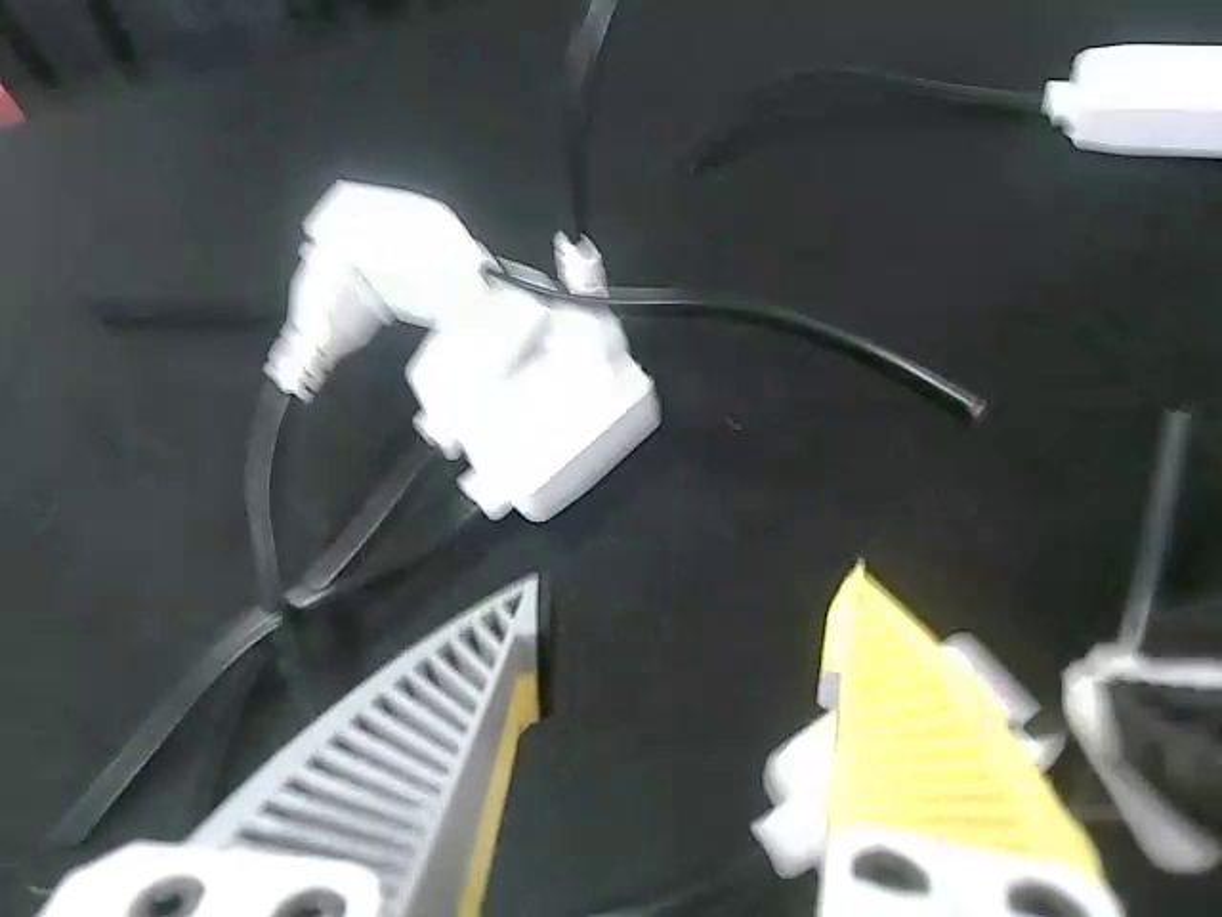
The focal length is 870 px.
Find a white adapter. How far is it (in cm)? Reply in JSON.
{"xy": [1146, 98], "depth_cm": 27.0}
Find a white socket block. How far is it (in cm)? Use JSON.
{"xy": [526, 392], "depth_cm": 23.7}
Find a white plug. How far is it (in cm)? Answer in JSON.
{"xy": [373, 277], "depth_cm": 24.4}
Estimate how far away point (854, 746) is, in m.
0.088
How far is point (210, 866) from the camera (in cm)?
7.1
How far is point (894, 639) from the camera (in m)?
0.106
